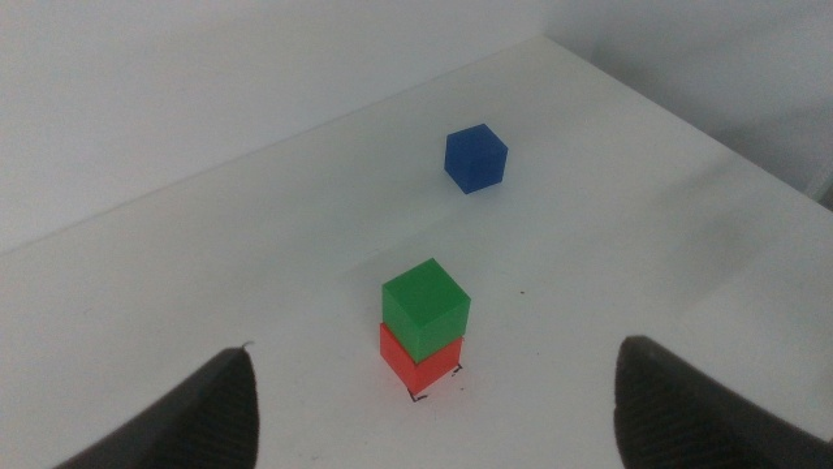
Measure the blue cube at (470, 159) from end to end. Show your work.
Actual size ≈ 7.6 cm
Edge pixels: (445, 168), (507, 147)
Size in the image = √((507 − 445)² + (168 − 147)²) = 65 px
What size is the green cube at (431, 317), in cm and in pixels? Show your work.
Actual size ≈ 6.5 cm
Edge pixels: (405, 274), (447, 343)
Size in the image = √((447 − 405)² + (343 − 274)²) = 81 px
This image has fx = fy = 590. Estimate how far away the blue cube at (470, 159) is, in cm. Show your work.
Distance from the camera = focal length × actual size / size in the image = 590 × 7.6 / 65 = 69.0 cm
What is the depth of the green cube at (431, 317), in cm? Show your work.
Distance from the camera = focal length × actual size / size in the image = 590 × 6.5 / 81 = 47.3 cm
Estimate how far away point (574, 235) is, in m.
0.613
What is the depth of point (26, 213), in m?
0.588
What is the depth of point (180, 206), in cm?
64.7
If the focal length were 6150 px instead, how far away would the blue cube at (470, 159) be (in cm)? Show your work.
Distance from the camera = focal length × actual size / size in the image = 6150 × 7.6 / 65 = 719.1 cm
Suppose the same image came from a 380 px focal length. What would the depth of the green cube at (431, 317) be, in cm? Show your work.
Distance from the camera = focal length × actual size / size in the image = 380 × 6.5 / 81 = 30.5 cm
